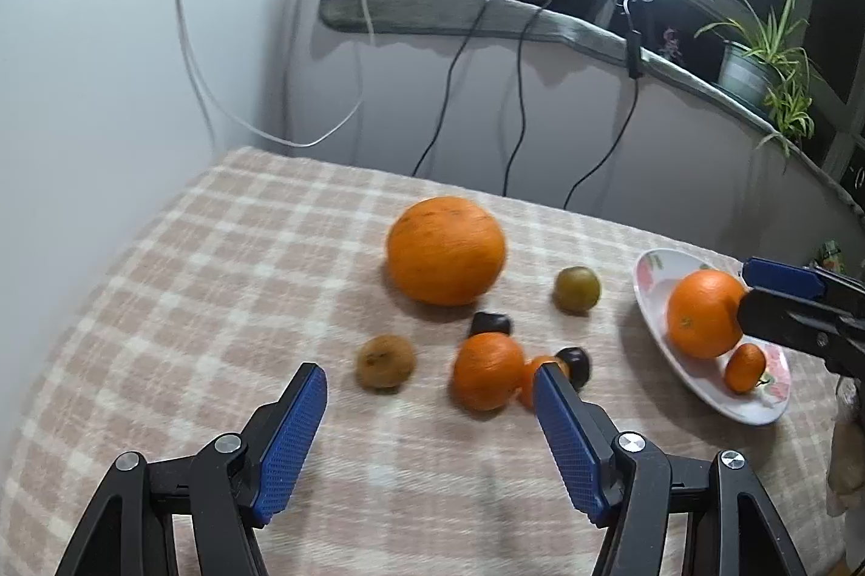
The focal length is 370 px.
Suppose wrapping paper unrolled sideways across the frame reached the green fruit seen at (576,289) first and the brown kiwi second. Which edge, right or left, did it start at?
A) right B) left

A)

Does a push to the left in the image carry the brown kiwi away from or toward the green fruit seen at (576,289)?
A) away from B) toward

A)

